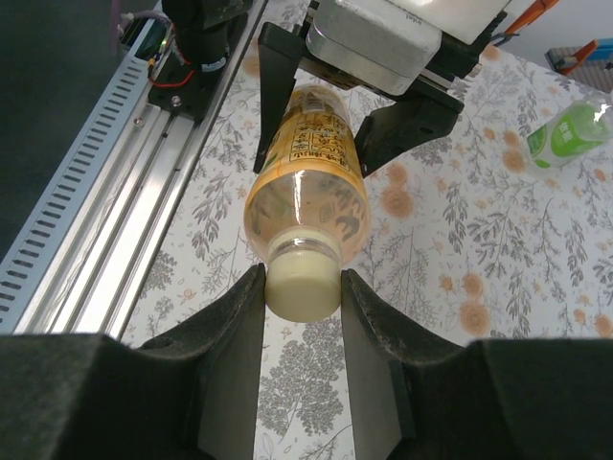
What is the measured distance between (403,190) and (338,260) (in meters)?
0.375

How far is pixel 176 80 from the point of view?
467 millimetres

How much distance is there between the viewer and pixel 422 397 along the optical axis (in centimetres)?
5.2

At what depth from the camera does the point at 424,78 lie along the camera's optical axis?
0.184 metres

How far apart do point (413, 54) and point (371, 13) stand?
19 mm

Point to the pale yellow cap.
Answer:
[303,281]

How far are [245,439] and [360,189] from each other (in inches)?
4.51

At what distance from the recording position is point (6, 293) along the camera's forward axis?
1.168 feet

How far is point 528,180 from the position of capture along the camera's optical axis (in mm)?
564

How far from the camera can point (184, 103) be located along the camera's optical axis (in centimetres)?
46.2

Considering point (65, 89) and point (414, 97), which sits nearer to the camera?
point (414, 97)

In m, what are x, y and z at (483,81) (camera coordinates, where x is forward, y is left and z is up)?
(0.617, -0.289, 0.242)

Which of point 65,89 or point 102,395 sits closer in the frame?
point 102,395

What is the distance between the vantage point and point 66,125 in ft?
1.402

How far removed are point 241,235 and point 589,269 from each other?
0.490 meters

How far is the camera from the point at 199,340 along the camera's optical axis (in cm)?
7.8

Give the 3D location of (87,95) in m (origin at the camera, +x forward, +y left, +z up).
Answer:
(0.446, 0.264, 0.159)

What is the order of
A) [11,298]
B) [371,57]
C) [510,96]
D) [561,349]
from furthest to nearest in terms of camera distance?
[510,96] > [11,298] > [371,57] > [561,349]
